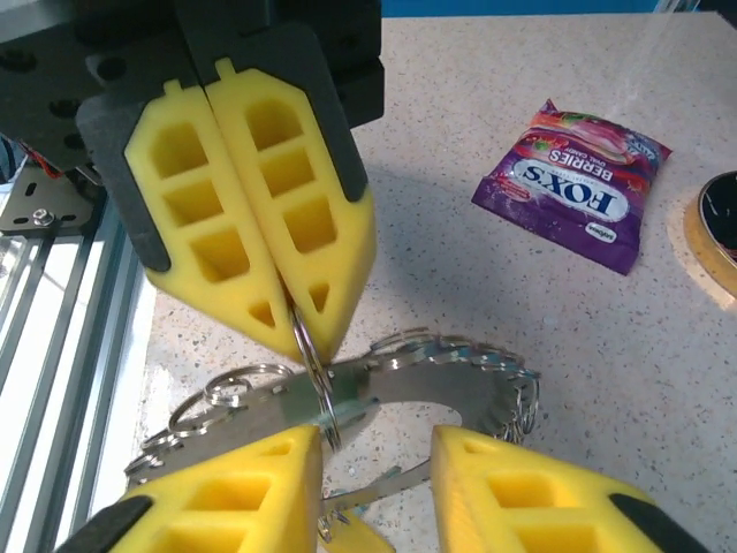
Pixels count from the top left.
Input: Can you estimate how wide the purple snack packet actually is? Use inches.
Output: 4.6 inches.
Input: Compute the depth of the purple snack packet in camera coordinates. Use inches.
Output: 14.8 inches.
